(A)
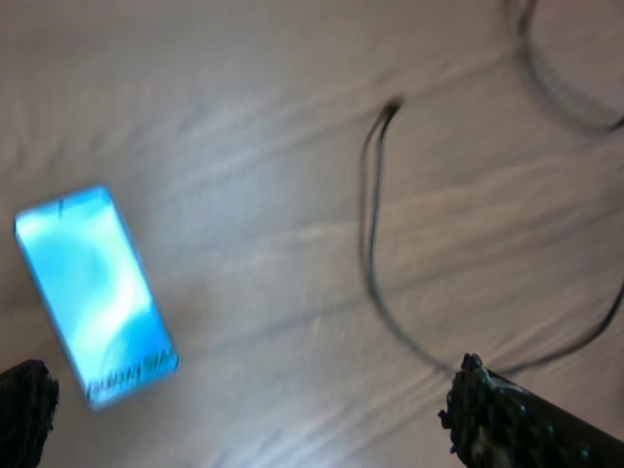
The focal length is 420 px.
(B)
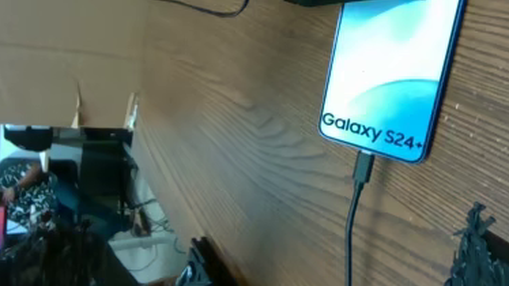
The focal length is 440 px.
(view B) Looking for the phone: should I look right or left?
right
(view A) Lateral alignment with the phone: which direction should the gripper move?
left
